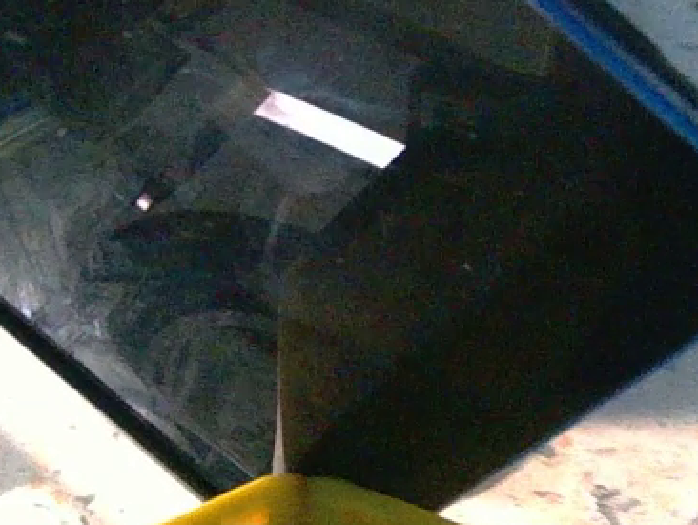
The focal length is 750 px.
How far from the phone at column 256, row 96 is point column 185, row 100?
0.008 meters

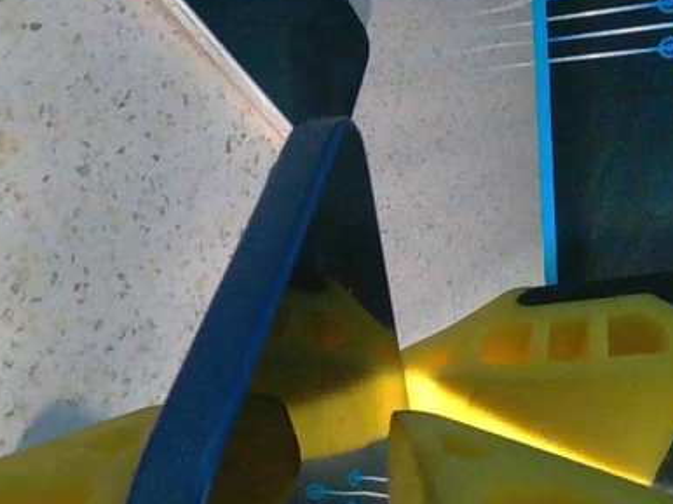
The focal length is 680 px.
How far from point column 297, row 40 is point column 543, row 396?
0.161 meters

